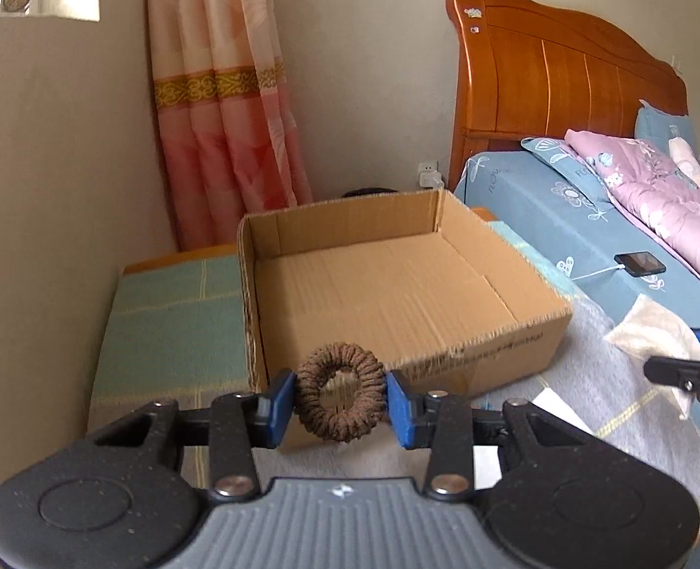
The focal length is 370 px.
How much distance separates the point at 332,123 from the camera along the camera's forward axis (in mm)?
1149

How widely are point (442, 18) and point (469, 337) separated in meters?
1.215

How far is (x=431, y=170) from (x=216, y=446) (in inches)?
55.10

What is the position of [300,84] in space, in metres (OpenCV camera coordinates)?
(-0.155, -0.638, 1.043)

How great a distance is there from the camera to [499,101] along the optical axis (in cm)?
104.9

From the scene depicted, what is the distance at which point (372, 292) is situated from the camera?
372mm

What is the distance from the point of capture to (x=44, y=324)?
0.231 meters

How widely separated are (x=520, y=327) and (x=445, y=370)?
0.062 meters

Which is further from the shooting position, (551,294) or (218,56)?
(218,56)

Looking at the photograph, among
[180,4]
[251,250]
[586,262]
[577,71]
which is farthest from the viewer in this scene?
[577,71]

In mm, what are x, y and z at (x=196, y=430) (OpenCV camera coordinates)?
(-43, 41, 91)

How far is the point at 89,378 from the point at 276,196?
629 millimetres

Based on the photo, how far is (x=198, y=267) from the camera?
0.429m

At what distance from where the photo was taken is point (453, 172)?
124.7cm

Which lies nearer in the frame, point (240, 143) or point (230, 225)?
point (240, 143)

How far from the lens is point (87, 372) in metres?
0.291

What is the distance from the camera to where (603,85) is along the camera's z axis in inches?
43.53

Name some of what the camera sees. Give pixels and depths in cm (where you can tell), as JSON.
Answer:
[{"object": "brown knitted hair tie", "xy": [341, 397]}, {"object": "open cardboard box", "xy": [445, 280], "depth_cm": 38.5}, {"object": "pouch", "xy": [652, 334]}]
